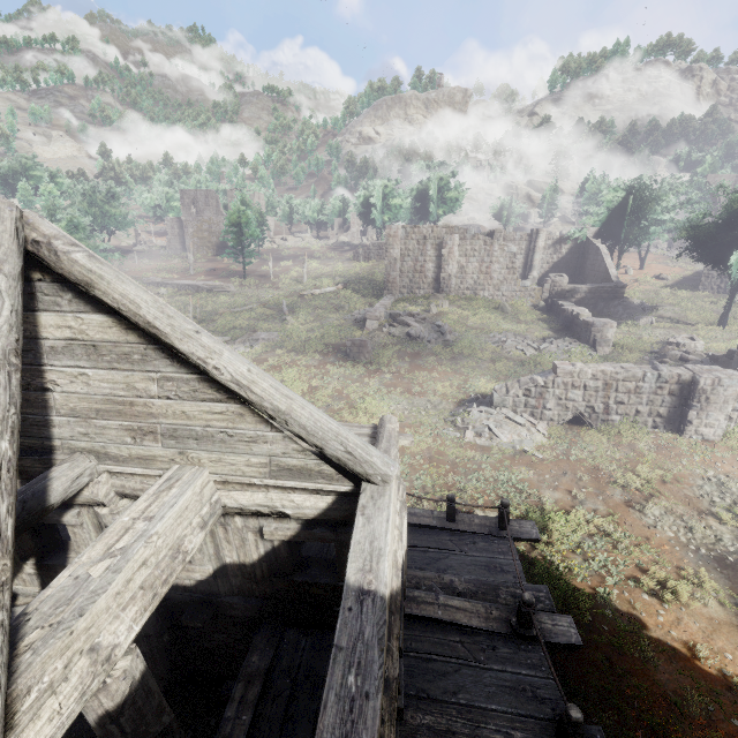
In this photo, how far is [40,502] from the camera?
4371 mm

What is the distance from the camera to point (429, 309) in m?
28.4

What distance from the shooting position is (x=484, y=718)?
4898mm

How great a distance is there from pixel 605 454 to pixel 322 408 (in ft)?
36.4

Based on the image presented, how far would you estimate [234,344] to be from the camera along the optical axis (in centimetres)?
2359

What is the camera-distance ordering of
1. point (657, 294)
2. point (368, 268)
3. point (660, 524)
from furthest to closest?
1. point (368, 268)
2. point (657, 294)
3. point (660, 524)

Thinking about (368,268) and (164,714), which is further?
(368,268)

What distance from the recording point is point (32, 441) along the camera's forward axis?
516 centimetres

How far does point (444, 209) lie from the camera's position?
2355 inches

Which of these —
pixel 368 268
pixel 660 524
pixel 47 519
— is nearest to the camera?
pixel 47 519

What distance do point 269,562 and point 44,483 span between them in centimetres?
315

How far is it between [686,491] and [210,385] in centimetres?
1411

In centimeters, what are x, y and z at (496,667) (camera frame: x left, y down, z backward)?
(-190, 445, -550)

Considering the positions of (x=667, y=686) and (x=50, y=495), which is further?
(x=667, y=686)

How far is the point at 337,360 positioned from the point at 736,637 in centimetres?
1698

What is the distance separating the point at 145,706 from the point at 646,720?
795 centimetres

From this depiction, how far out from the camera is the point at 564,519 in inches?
393

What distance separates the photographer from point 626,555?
9.39m

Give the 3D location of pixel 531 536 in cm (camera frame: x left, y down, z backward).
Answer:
(-349, 362, -795)

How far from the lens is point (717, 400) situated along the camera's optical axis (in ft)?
44.1

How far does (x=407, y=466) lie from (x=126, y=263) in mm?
70872

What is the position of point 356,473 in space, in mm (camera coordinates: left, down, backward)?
(149, 1288, -4555)

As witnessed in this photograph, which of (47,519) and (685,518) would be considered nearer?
(47,519)
